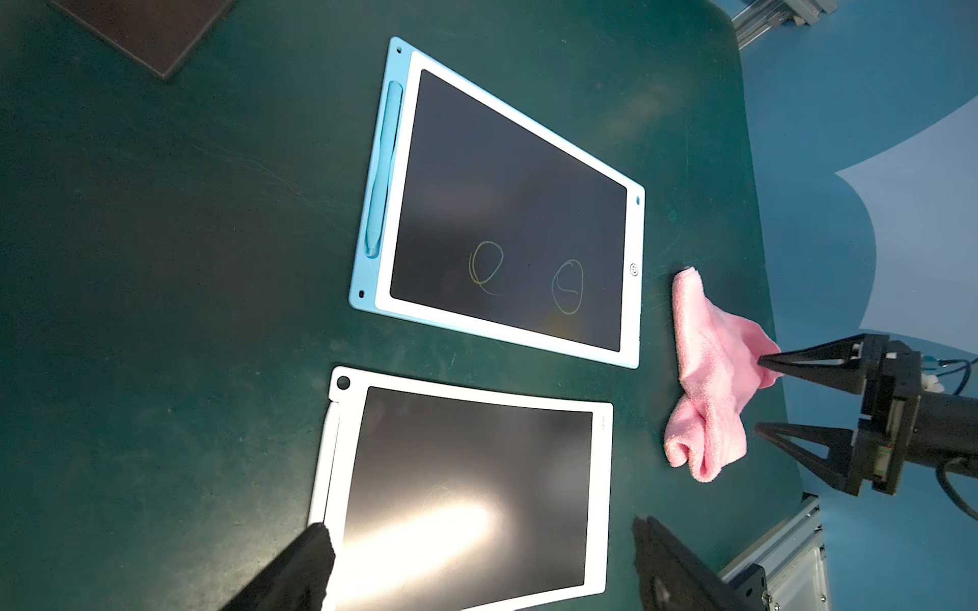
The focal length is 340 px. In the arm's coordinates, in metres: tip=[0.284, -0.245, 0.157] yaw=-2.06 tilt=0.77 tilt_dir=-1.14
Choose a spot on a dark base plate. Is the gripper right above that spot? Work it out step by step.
Dark base plate: pixel (143, 31)
Where the gripper would land: (372, 420)
Error right in the image ~ -0.122 m
Error up in the image ~ 0.196 m
Image right, in the arm's axes = (cos(yaw), sin(yaw)) = (cos(-2.06), sin(-2.06)) = (-0.470, -0.883)
Image up, in the arm's axes = (-sin(yaw), cos(yaw)) = (0.883, -0.470)
Move = error right * image right + error up * image up = -0.122 * (-0.470, -0.883) + 0.196 * (0.883, -0.470) = (0.230, 0.016) m
Goal = tip + move = (0.284, -0.245) + (0.230, 0.016) = (0.514, -0.229) m
Length of the move = sqrt(0.230**2 + 0.016**2) = 0.231 m
Lined up (within 0.02 m)? 0.231 >= 0.02, so no
